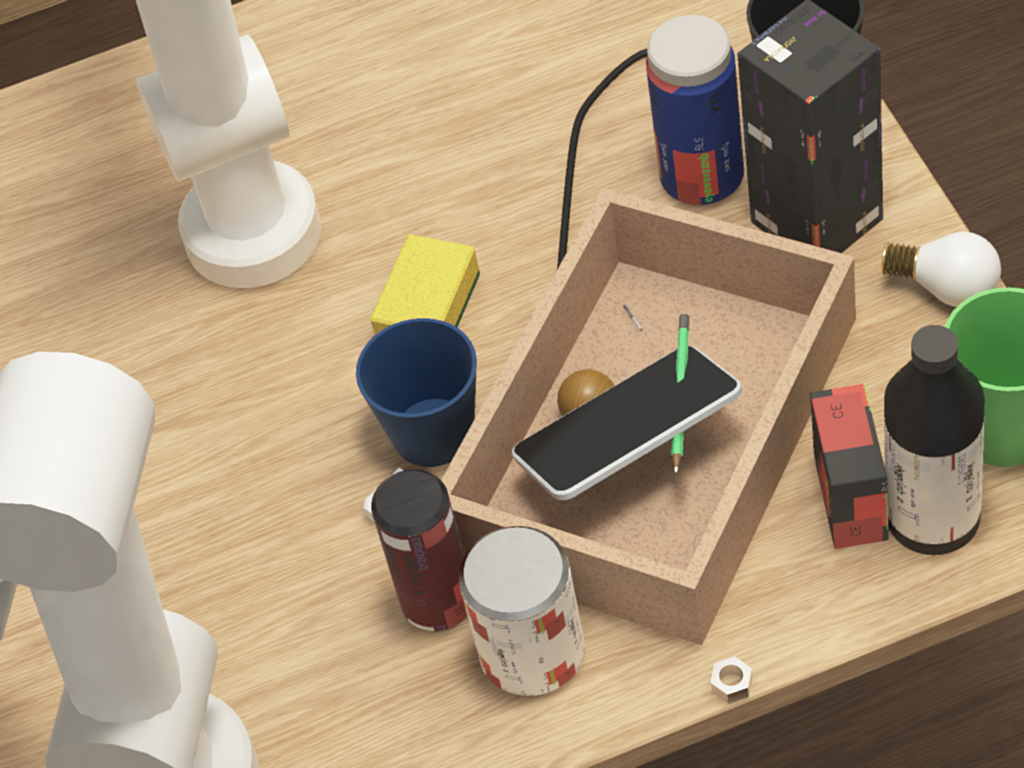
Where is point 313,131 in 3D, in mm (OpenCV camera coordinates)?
(-162, -206, 2146)

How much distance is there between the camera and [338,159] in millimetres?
2125

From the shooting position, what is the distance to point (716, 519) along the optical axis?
1790 millimetres

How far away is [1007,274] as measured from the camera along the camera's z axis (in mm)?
2959

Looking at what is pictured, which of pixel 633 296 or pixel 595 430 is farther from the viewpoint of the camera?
pixel 633 296

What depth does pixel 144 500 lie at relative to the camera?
6.401 feet

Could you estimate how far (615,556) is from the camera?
1782 millimetres

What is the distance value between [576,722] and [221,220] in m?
0.50

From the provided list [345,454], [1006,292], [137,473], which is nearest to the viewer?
[137,473]

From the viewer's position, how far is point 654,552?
6.120ft

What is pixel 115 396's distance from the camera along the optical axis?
1.48 m

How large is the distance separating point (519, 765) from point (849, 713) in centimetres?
94.3

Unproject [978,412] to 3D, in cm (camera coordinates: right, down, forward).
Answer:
(30.7, 1.9, 172.9)

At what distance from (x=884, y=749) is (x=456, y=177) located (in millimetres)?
861

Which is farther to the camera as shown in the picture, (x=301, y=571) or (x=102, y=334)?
(x=102, y=334)

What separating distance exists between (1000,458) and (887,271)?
179 millimetres

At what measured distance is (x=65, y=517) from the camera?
4.681 ft

